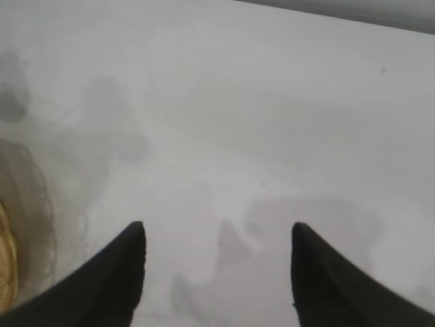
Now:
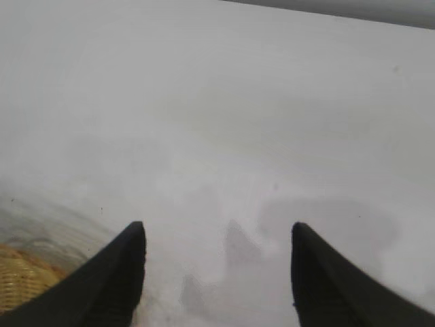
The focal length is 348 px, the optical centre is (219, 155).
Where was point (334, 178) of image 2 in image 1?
[323, 176]
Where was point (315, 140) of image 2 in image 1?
[304, 139]
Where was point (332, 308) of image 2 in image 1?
on the gripper
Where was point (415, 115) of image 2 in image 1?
[403, 115]
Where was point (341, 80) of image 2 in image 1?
[330, 79]
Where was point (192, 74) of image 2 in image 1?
[181, 71]
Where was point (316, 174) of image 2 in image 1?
[305, 172]
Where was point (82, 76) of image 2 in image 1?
[69, 72]
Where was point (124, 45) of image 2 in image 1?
[112, 41]
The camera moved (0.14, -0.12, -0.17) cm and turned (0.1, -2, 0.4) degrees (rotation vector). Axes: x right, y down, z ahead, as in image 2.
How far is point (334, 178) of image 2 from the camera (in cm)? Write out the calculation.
Same point in image 1: (323, 176)
Lens distortion: small
Corrected for the turn = (323, 176) rotated by (-0.1, 2, -0.4) degrees = (337, 176)
Parallax in x = 337 - 334 = 3 px, too small to triangulate
Depth by eye ≈ 27.7 cm
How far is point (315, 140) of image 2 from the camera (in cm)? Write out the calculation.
Same point in image 1: (304, 139)
Lens distortion: small
Corrected for the turn = (304, 139) rotated by (-0.1, 2, -0.4) degrees = (317, 139)
Parallax in x = 317 - 315 = 2 px, too small to triangulate
Depth by eye ≈ 29.1 cm
